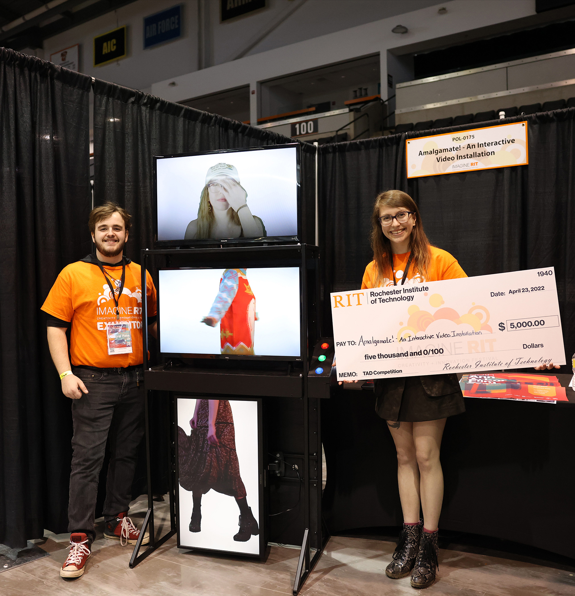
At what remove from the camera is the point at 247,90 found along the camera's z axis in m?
9.36

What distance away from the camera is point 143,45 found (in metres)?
9.83

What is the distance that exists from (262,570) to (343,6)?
852 cm

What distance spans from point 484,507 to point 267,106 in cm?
830

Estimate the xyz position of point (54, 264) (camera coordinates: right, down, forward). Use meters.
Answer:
(-1.12, -0.16, 2.41)

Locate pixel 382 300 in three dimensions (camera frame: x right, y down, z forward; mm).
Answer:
(380, 8, 2004)

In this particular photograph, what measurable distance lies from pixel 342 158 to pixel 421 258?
178 cm

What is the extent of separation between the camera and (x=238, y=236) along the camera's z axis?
2.29 meters

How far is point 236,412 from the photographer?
2.28 metres

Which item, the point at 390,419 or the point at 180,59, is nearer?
the point at 390,419

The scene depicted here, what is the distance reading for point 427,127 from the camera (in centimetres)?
685

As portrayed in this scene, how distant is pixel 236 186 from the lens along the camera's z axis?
2.28 meters

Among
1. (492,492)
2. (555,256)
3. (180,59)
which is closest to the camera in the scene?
(492,492)

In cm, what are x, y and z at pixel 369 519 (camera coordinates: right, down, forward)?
(41, 111, 252)

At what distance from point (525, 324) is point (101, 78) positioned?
37.4 feet

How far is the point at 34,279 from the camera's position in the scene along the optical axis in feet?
7.72

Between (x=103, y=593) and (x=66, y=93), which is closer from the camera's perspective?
(x=103, y=593)

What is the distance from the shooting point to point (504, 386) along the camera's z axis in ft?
7.43

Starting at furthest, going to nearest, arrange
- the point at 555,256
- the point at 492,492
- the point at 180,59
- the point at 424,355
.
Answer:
the point at 180,59 → the point at 555,256 → the point at 492,492 → the point at 424,355

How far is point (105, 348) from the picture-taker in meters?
2.31

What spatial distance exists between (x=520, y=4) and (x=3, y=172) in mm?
6955

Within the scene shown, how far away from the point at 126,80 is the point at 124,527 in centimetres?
985
